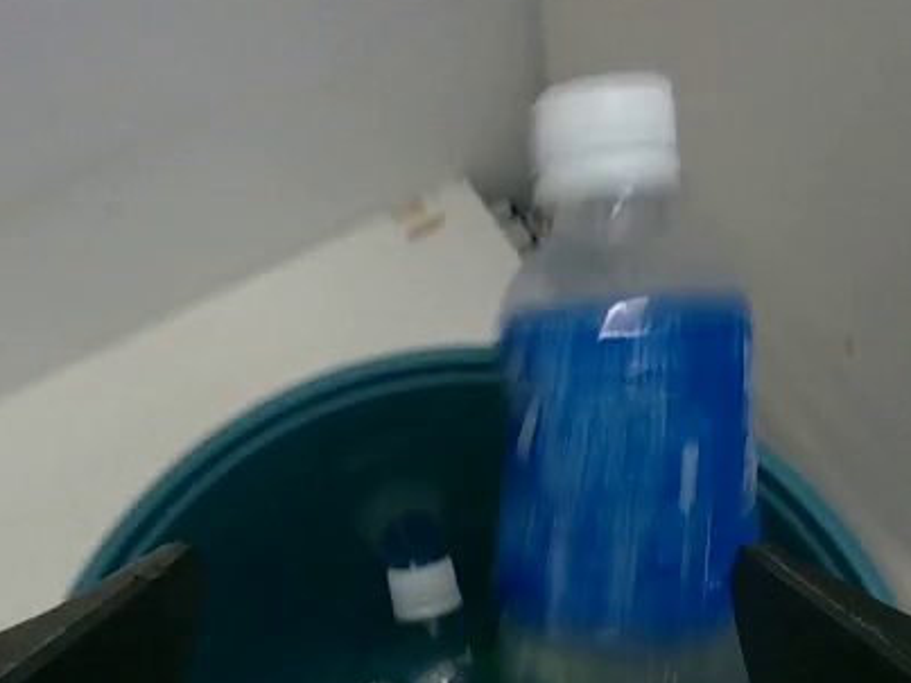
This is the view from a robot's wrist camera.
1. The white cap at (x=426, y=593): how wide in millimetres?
about 29 mm
